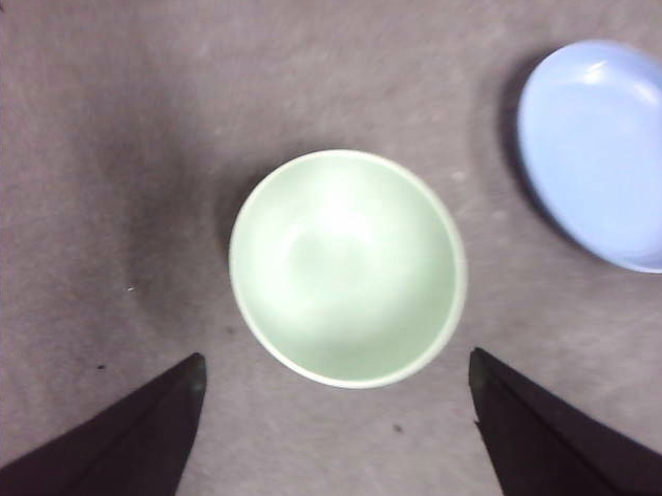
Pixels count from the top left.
<question>In three-dimensional space, how far apart are pixel (554,151) and the plate at pixel (605,146)?</question>
<answer>2.1 inches</answer>
<question>If I'm looking through this camera, how far away is the bowl at pixel (347,264)?</question>
<answer>12.7 inches</answer>
<question>Give me the depth of the plate at pixel (605,146).</question>
<answer>15.7 inches</answer>
<question>What distance is pixel (562,306) from the camera at?</question>
<answer>14.1 inches</answer>
